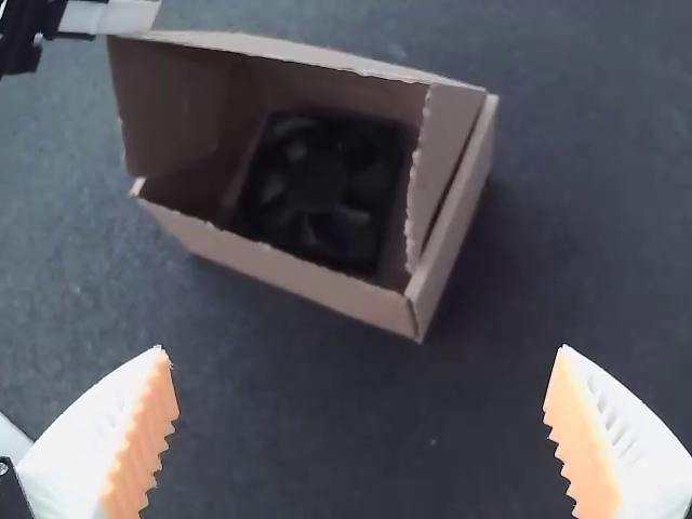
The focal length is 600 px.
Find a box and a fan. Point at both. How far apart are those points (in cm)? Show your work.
Box: pixel (198, 94), depth ≈ 34.3 cm
Fan: pixel (318, 195), depth ≈ 37.1 cm
Gap in the image plane ≈ 9.6 cm
Depth gap = 37.1 - 34.3 = 2.8 cm
Straight-line distance = √(gap in the image plane² + depth gap²) = √(9.6² + 2.8²) = 10.0 cm
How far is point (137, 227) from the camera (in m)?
0.417
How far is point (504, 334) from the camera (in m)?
0.350
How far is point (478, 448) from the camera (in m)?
0.329
